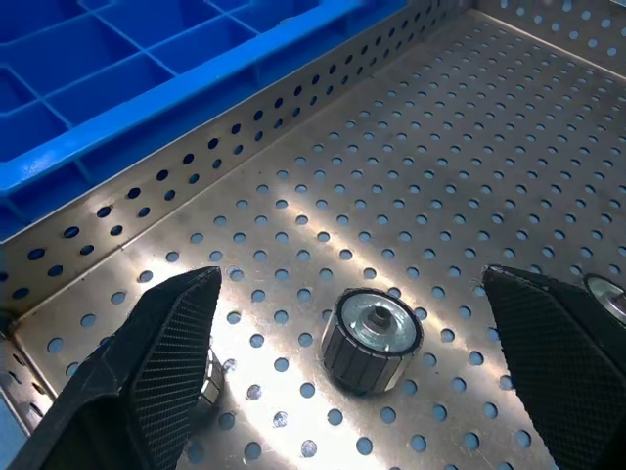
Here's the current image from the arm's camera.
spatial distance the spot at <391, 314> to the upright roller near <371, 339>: 18 millimetres.
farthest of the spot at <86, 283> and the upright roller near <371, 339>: The spot at <86, 283>.
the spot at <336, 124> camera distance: 272 millimetres.
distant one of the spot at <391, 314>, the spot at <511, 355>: The spot at <391, 314>.
